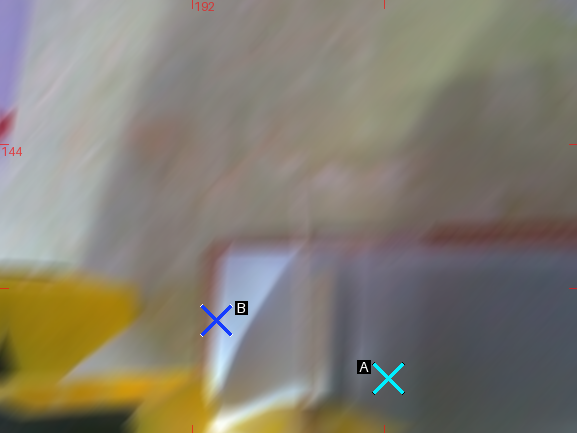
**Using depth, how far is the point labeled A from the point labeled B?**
about 8.3 cm

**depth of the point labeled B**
about 20.3 cm

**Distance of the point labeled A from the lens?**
about 13.5 cm

